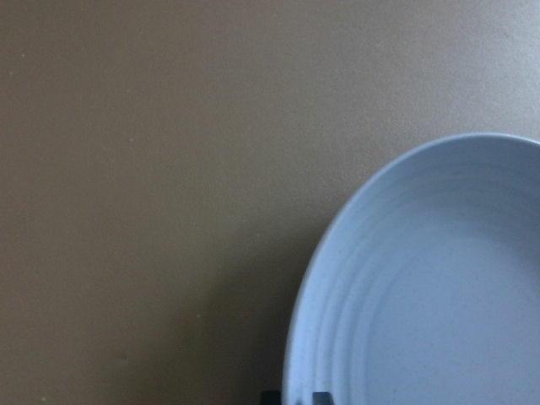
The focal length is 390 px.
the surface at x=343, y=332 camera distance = 6.5 in.
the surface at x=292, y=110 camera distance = 7.6 in.
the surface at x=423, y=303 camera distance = 7.2 in.
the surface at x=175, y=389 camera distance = 6.0 in.
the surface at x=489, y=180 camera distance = 7.6 in.
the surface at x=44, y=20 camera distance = 6.7 in.
